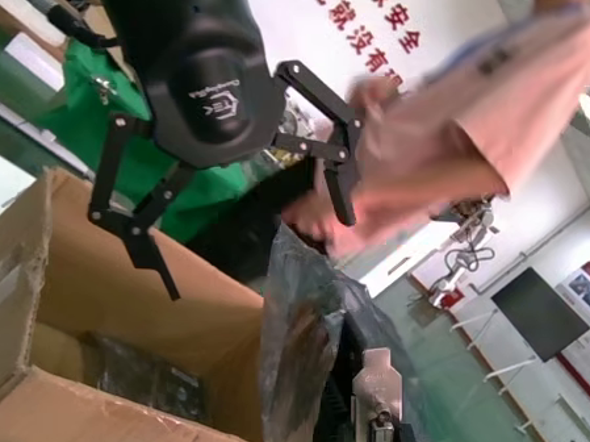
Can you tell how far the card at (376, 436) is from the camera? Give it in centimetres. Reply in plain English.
From the lens, the card at (376, 436) is about 14.6 cm away.
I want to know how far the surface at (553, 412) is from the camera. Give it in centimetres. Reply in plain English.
The camera is separated from the surface at (553, 412) by 602.6 cm.
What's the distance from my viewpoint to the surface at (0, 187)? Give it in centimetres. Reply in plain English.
From where the picture was taken, the surface at (0, 187) is about 68.8 cm away.
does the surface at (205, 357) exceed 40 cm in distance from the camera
Yes
